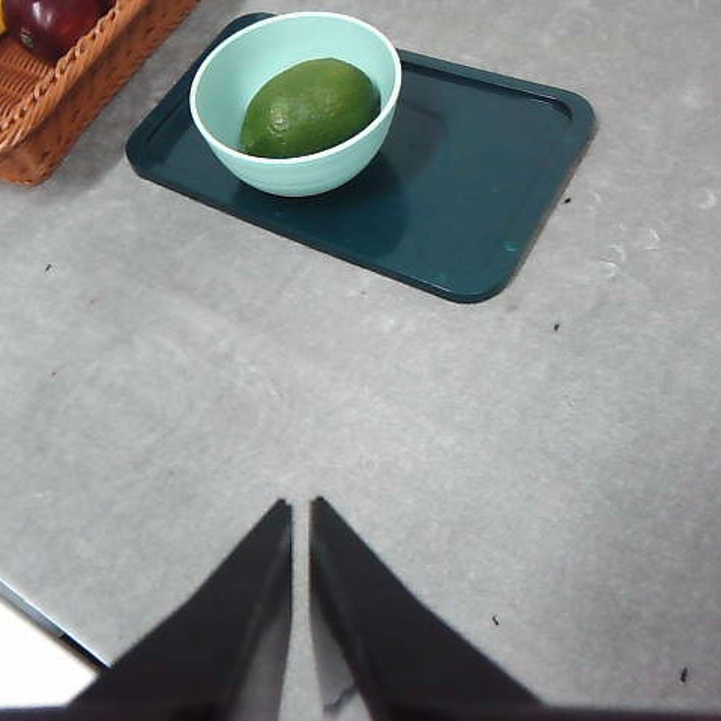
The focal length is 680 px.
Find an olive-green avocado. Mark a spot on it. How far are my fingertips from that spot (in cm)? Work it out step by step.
Where the fingertips would meet: at (302, 521), depth ≈ 12.3 cm
Olive-green avocado: at (310, 107), depth ≈ 37.9 cm
Forward = object depth - fingertip depth = 37.9 - 12.3 = 25.6 cm
Right of the fingertips ≈ 0.6 cm
Down from the fingertips ≈ -17.0 cm
Distance = sqrt(forward^2 + right^2 + down^2) = sqrt(25.6^2 + 0.6^2 + (-17.0)^2) = 30.7 cm
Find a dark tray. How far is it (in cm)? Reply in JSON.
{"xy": [466, 181], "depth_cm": 40.2}
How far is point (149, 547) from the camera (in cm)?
32.9
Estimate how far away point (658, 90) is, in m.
0.419
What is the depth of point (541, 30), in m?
0.459
